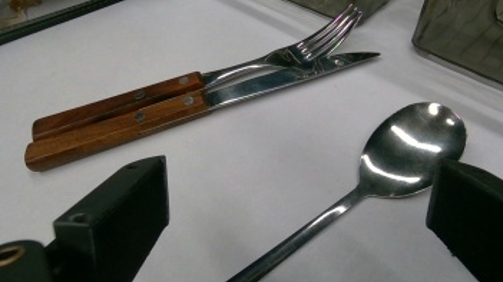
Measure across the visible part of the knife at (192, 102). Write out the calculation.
True size ≈ 17.9 cm
Endpoints: (24, 160), (335, 54)
Size in the image = √((335 - 24)² + (160 - 54)²) = 329 px
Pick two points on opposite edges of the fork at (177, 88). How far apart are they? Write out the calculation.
True size ≈ 19.5 cm
Endpoints: (38, 139), (355, 23)
Size in the image = √((355 - 38)² + (139 - 23)²) = 338 px
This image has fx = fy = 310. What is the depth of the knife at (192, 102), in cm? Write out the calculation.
Distance = focal length × true size / size in the image = 310 × 17.9 / 329 = 16.9 cm
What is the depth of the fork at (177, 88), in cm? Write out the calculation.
Distance = focal length × true size / size in the image = 310 × 19.5 / 338 = 17.9 cm
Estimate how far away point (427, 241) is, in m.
0.123
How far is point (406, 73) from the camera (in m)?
0.180
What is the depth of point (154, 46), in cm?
22.1
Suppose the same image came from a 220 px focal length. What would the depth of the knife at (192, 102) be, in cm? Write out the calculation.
Distance = focal length × true size / size in the image = 220 × 17.9 / 329 = 12.0 cm
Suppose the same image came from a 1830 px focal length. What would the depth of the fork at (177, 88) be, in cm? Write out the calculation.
Distance = focal length × true size / size in the image = 1830 × 19.5 / 338 = 105.6 cm
